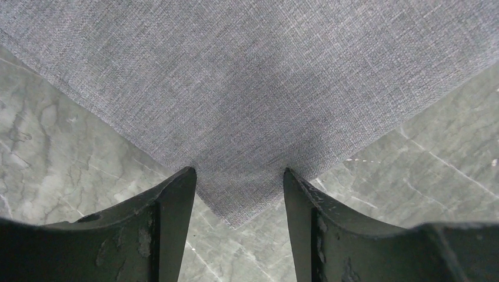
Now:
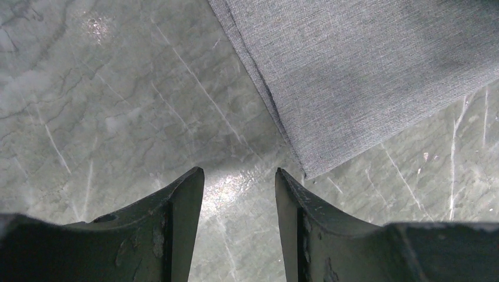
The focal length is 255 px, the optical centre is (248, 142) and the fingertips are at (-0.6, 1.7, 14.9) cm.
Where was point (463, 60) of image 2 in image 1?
out of view
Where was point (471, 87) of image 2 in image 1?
out of view
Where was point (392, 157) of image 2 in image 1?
[441, 156]
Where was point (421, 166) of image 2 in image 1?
[496, 156]
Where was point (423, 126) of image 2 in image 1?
[488, 106]
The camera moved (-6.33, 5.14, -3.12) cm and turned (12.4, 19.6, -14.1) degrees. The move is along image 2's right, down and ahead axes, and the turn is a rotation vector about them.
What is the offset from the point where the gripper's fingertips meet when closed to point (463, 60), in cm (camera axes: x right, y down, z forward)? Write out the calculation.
In image 1: out of view, so can't triangulate
Estimated depth ≈ 17.8 cm
Right of the camera ≈ 15.3 cm
Down from the camera ≈ -5.8 cm
Offset = (right, down, depth) − fingertips = (15.3, -5.8, 17.8) − (-0.6, 1.7, 14.9) = (15.9, -7.5, 2.9) cm
Would the fingertips close on that exact spot? no
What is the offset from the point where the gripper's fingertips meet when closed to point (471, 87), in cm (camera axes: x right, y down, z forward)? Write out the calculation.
In image 1: out of view, so can't triangulate
Estimated depth ≈ 17.9 cm
Right of the camera ≈ 15.8 cm
Down from the camera ≈ -4.0 cm
Offset = (right, down, depth) − fingertips = (15.8, -4.0, 17.9) − (-0.6, 1.7, 14.9) = (16.4, -5.7, 3.0) cm
Would the fingertips close on that exact spot? no
